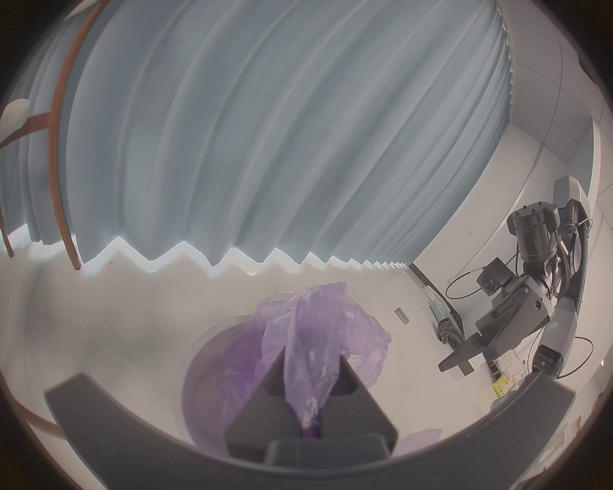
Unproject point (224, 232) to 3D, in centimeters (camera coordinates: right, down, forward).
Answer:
(-23.7, -3.9, 44.5)

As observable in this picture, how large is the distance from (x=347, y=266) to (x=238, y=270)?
724 mm

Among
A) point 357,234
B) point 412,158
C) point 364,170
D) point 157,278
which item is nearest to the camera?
point 157,278

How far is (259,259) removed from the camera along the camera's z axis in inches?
24.14

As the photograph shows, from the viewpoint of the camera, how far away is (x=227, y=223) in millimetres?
429

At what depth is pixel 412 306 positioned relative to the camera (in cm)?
118.4

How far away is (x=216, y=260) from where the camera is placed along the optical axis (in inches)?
19.74

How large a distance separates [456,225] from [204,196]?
103.93 inches

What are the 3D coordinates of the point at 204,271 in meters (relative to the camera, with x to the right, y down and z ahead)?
(-0.335, 0.083, 0.489)

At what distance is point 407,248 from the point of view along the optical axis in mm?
1533

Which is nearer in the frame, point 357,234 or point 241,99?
point 241,99

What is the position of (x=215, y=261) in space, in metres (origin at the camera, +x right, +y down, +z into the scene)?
(-0.299, 0.052, 0.502)

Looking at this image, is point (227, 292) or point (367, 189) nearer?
point (227, 292)

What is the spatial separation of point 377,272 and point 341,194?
0.93 m

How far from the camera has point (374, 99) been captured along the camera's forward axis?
0.41 metres

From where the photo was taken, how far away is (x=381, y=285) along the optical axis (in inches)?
44.70

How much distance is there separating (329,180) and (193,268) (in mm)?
557

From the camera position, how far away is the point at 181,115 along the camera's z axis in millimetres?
222

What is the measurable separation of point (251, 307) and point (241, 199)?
0.33 m

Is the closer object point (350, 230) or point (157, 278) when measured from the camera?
point (157, 278)

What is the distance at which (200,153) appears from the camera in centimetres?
34.6

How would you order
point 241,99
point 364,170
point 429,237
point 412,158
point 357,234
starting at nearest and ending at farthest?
point 241,99
point 364,170
point 412,158
point 357,234
point 429,237

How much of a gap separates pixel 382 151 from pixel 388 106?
17.2 centimetres
